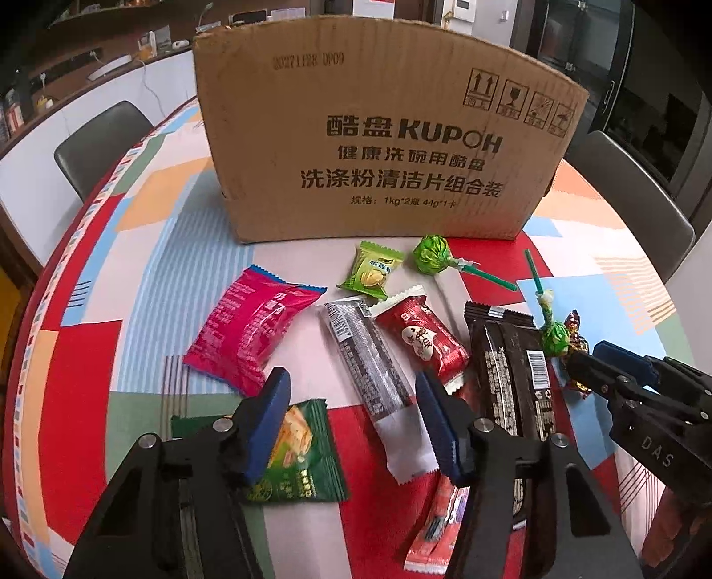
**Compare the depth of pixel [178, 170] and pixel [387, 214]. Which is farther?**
Pixel [178, 170].

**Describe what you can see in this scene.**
A round table with a colourful patchwork-patterned cloth has a number of wrapped snacks and sweets spread across it, with a cardboard box printed with Chinese text standing behind them. Black gripper parts reach in from the bottom and right edges. Dark chairs and a counter are visible in the background.

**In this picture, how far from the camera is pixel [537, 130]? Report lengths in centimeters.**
11.4 centimeters.

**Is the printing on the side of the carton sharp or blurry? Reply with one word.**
Sharp

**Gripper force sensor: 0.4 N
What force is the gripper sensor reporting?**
The gripper force sensor is reporting 0.4 N.

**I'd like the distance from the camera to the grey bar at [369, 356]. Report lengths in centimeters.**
13.5 centimeters.

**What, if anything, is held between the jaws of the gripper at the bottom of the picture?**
Nothing; the jaws are open

